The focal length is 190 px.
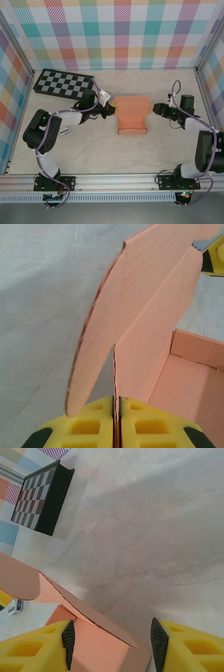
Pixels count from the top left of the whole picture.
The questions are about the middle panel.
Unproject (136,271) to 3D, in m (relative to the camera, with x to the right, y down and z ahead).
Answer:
(0.010, -0.025, 0.073)

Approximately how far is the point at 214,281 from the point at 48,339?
0.41 metres

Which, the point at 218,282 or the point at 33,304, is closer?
the point at 33,304

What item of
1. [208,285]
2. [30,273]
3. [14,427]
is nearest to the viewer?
[14,427]

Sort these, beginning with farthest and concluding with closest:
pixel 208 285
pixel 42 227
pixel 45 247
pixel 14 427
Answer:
pixel 208 285 → pixel 42 227 → pixel 45 247 → pixel 14 427

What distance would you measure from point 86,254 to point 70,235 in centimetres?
5.9

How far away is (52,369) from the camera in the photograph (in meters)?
0.20

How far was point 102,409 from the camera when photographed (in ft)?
0.25

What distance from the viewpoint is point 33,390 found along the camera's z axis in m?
0.18

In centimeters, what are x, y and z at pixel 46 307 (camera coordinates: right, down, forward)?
(-8.1, -3.6, 23.9)

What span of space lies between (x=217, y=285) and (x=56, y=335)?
394 mm

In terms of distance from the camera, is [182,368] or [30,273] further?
[30,273]

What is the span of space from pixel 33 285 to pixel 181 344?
0.680ft

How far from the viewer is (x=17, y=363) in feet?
0.61

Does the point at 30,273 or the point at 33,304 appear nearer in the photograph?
the point at 33,304

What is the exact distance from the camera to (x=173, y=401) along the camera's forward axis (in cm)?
20.7

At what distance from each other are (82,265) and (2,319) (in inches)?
6.20

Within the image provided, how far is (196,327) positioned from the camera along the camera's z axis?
1.027 ft

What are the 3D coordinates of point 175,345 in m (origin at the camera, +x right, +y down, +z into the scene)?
(0.080, 0.011, 0.240)

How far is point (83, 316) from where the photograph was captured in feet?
0.82

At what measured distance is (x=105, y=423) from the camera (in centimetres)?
6.5

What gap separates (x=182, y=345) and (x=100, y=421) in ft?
0.63

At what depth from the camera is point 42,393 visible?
0.18 meters
